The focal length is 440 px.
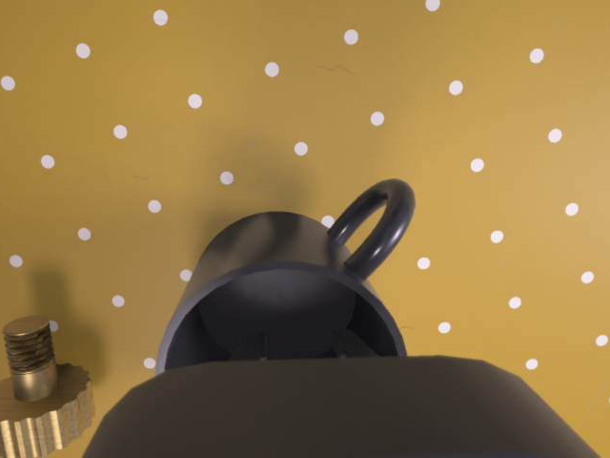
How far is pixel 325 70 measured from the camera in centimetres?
20.4

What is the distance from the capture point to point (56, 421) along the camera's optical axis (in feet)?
0.620

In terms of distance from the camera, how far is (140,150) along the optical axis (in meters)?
0.204

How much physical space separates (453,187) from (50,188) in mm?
196

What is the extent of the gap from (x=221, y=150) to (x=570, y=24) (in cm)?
16.8

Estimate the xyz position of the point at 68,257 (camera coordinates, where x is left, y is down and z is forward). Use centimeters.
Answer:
(11.9, 1.4, 21.3)

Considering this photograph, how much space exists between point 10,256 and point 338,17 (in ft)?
0.640

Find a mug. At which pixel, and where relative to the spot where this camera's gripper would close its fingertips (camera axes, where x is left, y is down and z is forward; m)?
(291, 295), offset (0.005, -0.003, 0.073)

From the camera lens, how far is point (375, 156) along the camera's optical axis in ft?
0.706

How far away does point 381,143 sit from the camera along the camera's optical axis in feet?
0.702

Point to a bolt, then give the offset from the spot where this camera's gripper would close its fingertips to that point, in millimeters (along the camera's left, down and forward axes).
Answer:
(35, 396), offset (122, 41, 44)

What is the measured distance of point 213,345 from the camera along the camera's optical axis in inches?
8.69

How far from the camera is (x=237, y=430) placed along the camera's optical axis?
60 mm

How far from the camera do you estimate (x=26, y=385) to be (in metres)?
0.192

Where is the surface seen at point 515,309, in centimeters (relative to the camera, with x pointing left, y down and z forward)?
(-10.9, 4.2, 24.1)

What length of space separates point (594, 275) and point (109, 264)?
24.8cm
